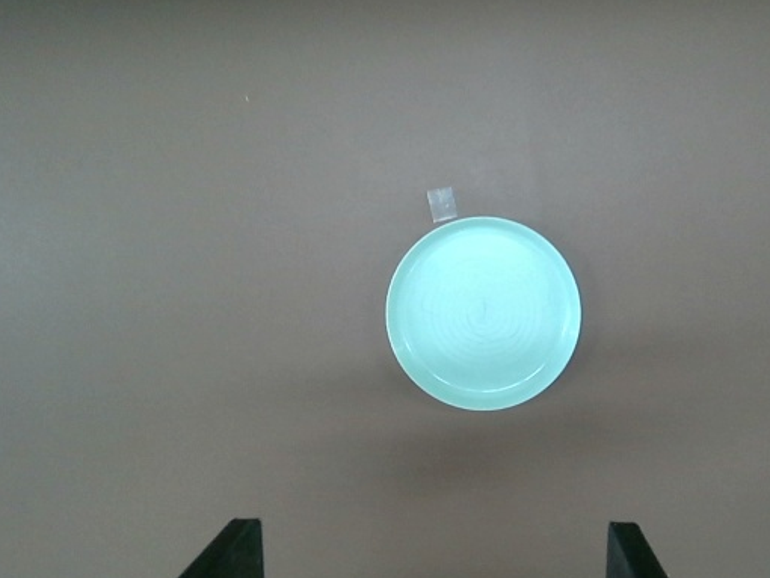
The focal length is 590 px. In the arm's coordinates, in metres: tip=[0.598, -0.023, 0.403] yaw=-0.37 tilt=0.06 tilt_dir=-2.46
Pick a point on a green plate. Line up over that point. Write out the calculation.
Green plate: pixel (485, 299)
Spot straight below the gripper: (475, 321)
Gap right in the picture ≈ 0.010 m
Gap up in the picture ≈ 0.021 m
Picture right, in the arm's axes = (cos(yaw), sin(yaw)) = (cos(-0.37), sin(-0.37)) = (0.932, -0.362)
Picture up, in the arm's axes = (-sin(yaw), cos(yaw)) = (0.362, 0.932)
Move = gap right · picture right + gap up · picture up = 0.010 · (0.932, -0.362) + 0.021 · (0.362, 0.932) = (0.017, 0.016) m
Target = tip + move = (0.598, -0.023) + (0.017, 0.016) = (0.615, -0.007) m
Length of the move = √(0.017² + 0.016²) = 0.023 m
Already lined up (within 0.02 m)? 0.023 ≥ 0.02, so no
